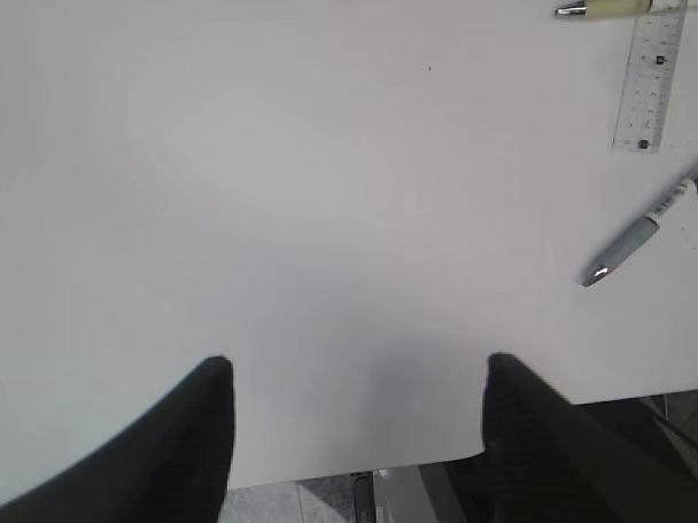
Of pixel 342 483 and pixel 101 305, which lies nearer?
pixel 101 305

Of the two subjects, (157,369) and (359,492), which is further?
(359,492)

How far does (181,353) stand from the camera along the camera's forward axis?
0.349 metres

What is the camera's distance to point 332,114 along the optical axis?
34.2 centimetres

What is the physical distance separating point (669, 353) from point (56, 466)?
38.5 cm

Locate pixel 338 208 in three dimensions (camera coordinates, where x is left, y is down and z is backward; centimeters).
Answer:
(0.7, -3.3, -34.6)

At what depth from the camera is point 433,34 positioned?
1.118 feet

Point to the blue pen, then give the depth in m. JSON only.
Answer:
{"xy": [653, 226], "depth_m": 0.344}

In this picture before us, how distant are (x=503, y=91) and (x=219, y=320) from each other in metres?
0.223

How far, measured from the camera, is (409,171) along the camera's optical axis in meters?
0.346

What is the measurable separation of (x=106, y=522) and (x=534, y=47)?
350mm

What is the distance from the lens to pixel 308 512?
1.084 m

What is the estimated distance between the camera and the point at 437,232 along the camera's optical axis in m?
0.349

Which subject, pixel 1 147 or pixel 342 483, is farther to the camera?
pixel 342 483

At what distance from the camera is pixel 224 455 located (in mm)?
112

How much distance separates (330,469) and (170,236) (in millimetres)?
175

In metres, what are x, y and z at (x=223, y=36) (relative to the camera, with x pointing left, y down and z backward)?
(0.075, -0.135, -0.338)

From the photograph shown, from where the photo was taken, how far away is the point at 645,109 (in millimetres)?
347
